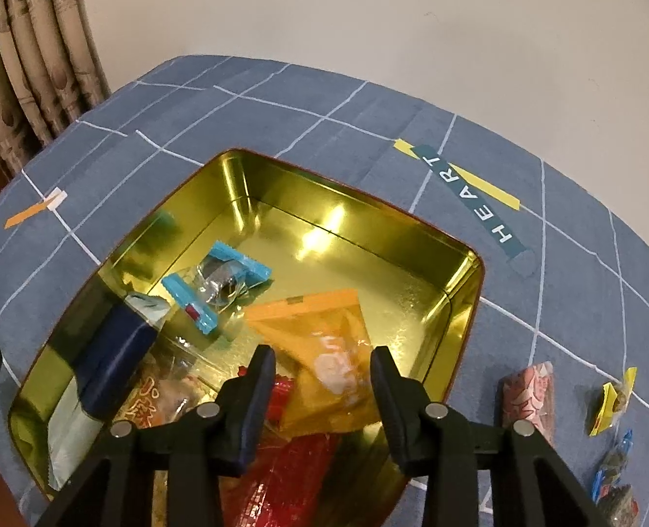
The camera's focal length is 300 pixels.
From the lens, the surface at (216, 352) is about 6.2 inches away.
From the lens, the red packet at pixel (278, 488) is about 4.1 inches away.
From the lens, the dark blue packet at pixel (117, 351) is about 4.5 inches away.
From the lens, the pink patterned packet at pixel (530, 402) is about 4.7 inches away.
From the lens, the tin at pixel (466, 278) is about 6.1 inches away.
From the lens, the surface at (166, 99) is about 12.9 inches away.
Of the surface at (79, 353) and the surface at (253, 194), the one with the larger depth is the surface at (253, 194).
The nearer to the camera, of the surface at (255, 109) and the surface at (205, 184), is the surface at (205, 184).
